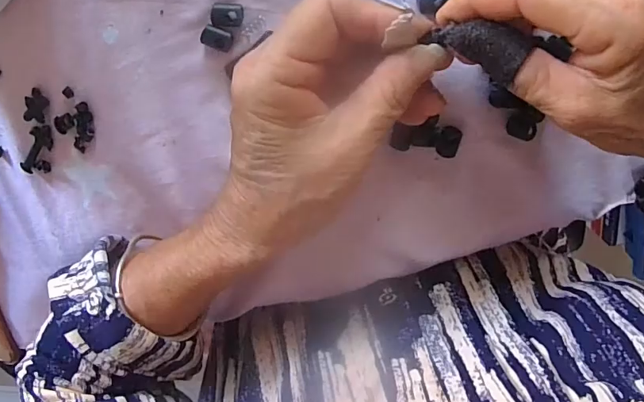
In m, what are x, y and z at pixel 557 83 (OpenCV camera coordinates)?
(0.086, -0.041, 0.160)

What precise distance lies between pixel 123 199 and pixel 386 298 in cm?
15.8

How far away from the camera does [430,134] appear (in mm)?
240

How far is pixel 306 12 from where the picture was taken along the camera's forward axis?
0.17m

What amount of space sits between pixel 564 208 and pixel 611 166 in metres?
0.04

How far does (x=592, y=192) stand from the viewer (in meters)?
0.26

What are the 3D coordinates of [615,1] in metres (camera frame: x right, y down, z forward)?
(0.096, -0.062, 0.128)

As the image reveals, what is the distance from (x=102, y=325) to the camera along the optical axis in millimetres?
227

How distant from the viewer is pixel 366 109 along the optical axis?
0.601 feet

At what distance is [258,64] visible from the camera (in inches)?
6.75

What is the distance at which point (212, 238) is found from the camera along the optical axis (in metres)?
0.21

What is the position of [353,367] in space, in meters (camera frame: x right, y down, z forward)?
(0.016, 0.090, 0.251)

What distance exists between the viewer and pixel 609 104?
0.15 metres

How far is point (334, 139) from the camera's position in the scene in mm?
183
